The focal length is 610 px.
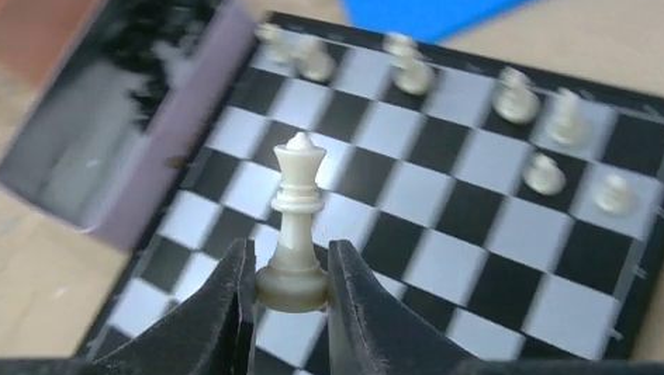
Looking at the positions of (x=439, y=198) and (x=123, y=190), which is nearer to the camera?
(x=439, y=198)

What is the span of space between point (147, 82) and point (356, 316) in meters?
0.38

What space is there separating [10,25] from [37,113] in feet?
0.23

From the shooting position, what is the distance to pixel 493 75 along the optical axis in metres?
0.35

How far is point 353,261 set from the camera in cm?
12.6

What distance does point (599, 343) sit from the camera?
0.28 metres

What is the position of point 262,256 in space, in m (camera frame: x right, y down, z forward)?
(-0.041, 0.040, 0.355)

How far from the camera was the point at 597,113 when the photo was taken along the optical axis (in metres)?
0.33

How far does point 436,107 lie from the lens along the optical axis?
35.6 centimetres

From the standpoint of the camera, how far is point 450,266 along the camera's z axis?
31.8 centimetres

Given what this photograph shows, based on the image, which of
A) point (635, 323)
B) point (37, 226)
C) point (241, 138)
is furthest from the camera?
point (37, 226)

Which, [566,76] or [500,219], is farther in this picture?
[566,76]

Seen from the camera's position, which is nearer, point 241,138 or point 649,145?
point 649,145

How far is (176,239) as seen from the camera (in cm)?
37.9

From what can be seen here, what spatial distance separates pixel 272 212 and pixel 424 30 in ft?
0.50

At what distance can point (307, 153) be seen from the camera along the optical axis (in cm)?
13.7

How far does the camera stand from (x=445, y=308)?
1.016 ft

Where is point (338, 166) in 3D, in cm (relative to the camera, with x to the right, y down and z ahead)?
(0.3, -1.2, 36.2)

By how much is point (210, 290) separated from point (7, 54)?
41.2 cm

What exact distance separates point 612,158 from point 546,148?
0.03 m

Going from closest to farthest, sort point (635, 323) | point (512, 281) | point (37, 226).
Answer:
point (635, 323)
point (512, 281)
point (37, 226)

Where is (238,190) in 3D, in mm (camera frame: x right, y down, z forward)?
(-58, 2, 378)
